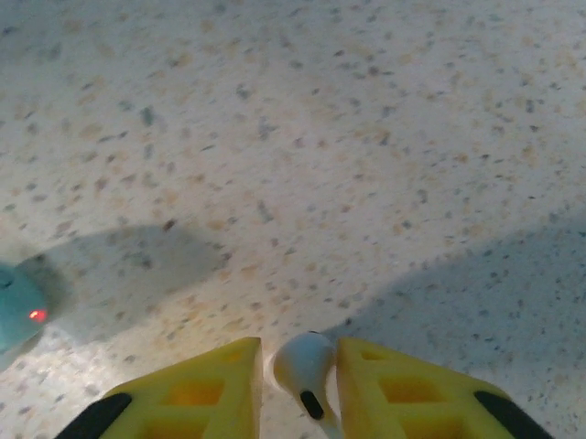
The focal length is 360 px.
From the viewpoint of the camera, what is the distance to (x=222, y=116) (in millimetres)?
99

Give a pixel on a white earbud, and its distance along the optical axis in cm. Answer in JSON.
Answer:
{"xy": [304, 364], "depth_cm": 9.9}

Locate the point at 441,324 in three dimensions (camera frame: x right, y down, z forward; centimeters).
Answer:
(4.8, 3.3, 11.7)

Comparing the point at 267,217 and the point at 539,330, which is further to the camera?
the point at 539,330

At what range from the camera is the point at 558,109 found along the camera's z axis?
0.125m

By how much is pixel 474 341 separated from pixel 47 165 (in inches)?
5.46

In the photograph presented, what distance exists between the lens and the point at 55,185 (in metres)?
0.091

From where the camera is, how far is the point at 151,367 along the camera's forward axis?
9.7 cm

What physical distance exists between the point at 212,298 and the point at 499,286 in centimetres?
9.6

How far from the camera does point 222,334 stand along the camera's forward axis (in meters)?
0.101

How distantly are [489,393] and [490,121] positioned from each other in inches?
3.59

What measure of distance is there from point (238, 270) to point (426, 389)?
0.184 feet

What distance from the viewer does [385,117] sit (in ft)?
0.362

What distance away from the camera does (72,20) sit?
0.296 ft

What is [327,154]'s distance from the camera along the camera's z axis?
10.7 centimetres

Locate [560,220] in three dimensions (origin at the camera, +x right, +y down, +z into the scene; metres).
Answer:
(0.095, -0.001, 0.127)

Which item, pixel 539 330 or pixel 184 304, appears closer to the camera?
pixel 184 304

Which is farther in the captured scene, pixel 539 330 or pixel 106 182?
pixel 539 330
